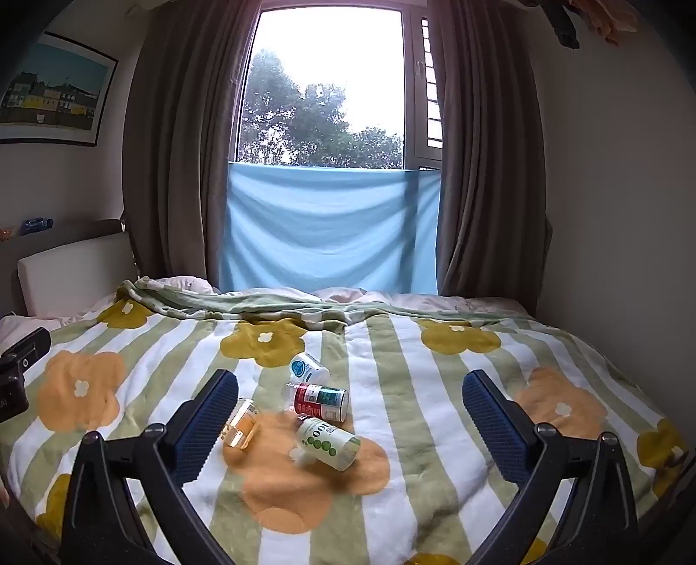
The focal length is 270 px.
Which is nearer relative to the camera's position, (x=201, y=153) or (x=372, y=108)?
(x=201, y=153)

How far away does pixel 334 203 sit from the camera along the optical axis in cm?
118.8

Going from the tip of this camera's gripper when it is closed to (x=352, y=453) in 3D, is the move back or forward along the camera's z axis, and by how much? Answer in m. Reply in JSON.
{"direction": "forward", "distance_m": 0.230}

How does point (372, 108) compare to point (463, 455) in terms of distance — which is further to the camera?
point (372, 108)

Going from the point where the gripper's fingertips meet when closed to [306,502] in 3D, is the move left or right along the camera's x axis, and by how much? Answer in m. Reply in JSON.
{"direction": "left", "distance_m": 0.060}

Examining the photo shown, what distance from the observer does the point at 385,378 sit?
582mm

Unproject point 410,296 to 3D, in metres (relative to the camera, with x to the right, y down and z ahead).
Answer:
(0.255, -0.005, 1.089)

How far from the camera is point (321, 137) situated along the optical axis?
1121 mm

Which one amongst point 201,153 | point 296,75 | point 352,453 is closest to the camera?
point 352,453

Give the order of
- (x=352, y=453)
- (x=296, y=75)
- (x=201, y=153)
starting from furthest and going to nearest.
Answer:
(x=296, y=75)
(x=201, y=153)
(x=352, y=453)

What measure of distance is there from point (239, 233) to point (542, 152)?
5.053 feet

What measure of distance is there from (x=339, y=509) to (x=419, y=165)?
132.4cm

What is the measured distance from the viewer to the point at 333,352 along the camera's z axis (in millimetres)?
676

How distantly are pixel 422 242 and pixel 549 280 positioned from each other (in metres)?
0.671

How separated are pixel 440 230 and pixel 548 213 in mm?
572

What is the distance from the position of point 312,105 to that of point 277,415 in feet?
4.299

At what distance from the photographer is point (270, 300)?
85.3 cm

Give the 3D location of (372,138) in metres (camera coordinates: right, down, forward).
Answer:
(0.116, -0.772, 1.139)

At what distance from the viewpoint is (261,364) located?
0.616 m

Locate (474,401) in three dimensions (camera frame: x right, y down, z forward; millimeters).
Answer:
(53, 44, 98)

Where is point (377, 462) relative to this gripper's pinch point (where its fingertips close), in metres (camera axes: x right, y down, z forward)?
(0.045, 0.228, 0.239)

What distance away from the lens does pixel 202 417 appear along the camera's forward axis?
76 millimetres

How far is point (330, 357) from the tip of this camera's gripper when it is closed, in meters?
0.544

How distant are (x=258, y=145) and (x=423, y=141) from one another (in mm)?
810

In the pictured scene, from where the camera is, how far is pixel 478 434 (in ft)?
1.335

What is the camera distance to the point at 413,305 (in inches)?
39.40

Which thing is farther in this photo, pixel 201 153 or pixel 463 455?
pixel 201 153
